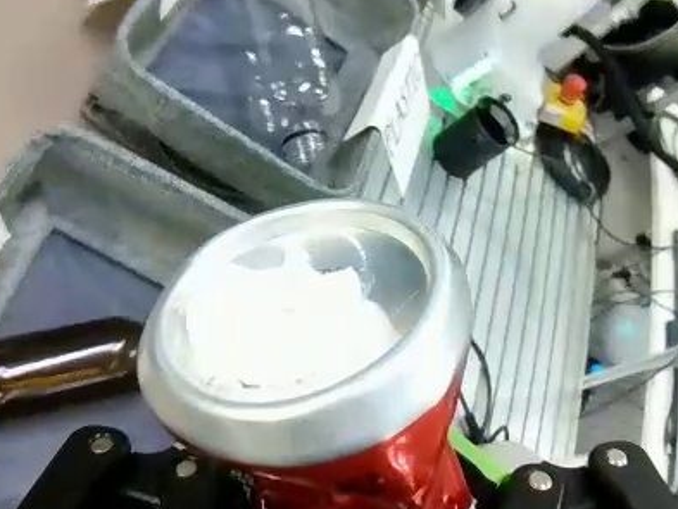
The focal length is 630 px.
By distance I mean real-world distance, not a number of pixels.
Question: how far point (11, 66) from point (539, 387)
Answer: Around 74.2 cm

Question: What's the distance between point (4, 309) and point (511, 294)?
Answer: Around 65.8 cm

Question: Please report the distance between the lens and point (11, 66).
Answer: Around 46.7 cm

